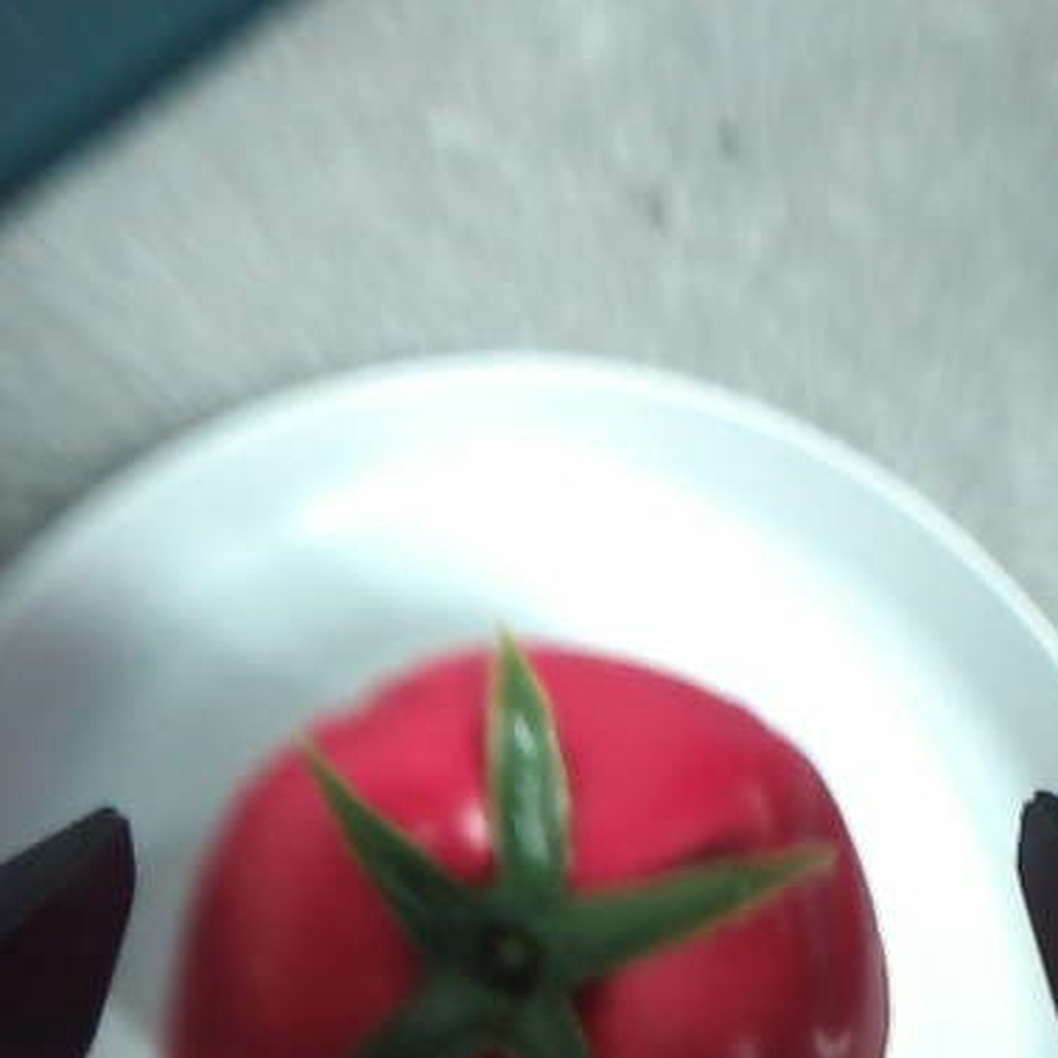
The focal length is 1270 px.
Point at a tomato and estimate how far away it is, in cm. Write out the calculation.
Location: (533, 941)
Edges: (191, 920), (871, 920)
Size in the image = 871 − 191 = 680 px
Real size ≈ 7.1 cm
Distance from the camera = focal length × real size / size in the image = 1270 × 7.1 / 680 = 13.3 cm
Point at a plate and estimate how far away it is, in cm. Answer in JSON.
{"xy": [351, 527], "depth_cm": 20.0}
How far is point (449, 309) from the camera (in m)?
0.226
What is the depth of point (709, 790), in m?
0.133
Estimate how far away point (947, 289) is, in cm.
25.0
